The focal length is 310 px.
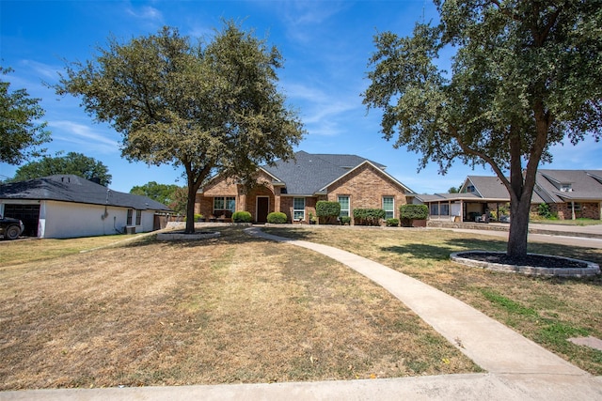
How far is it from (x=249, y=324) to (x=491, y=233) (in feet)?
69.5

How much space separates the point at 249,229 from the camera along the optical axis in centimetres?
1962

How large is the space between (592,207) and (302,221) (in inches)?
1416

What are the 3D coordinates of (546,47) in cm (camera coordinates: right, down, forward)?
(629, -392, 790)

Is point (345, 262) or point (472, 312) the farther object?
point (345, 262)

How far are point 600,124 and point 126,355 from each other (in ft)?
45.6

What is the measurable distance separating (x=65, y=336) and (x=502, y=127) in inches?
439

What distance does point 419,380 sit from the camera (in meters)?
3.14

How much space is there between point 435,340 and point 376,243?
9.67 metres

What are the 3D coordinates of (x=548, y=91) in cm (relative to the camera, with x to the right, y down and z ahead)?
(618, -272, 770)

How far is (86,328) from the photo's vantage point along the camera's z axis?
14.9ft

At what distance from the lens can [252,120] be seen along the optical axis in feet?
42.9

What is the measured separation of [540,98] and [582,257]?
6155 mm

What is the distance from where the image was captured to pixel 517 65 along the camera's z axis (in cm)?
764

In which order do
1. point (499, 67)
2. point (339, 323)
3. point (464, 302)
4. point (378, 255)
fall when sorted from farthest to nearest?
1. point (378, 255)
2. point (499, 67)
3. point (464, 302)
4. point (339, 323)

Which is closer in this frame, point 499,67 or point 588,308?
point 588,308

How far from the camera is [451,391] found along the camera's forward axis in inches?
117

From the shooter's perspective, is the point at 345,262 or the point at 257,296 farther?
the point at 345,262

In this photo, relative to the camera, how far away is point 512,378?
10.5ft

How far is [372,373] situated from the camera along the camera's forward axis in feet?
10.8

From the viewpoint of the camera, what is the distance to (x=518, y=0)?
809 cm

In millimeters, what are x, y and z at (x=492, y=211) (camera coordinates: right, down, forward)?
(24901, 1468, 40188)

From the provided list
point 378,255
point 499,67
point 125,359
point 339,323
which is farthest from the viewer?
point 378,255
